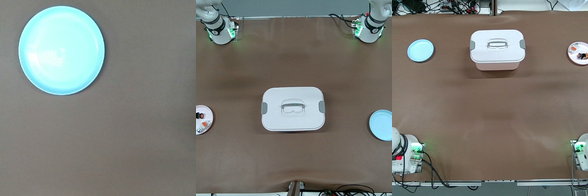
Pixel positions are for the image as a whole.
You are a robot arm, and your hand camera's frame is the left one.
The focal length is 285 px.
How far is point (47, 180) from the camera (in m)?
0.678
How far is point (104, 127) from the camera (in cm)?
64.9
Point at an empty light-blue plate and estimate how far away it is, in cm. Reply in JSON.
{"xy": [61, 50], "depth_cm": 61.6}
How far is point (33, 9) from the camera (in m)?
0.611
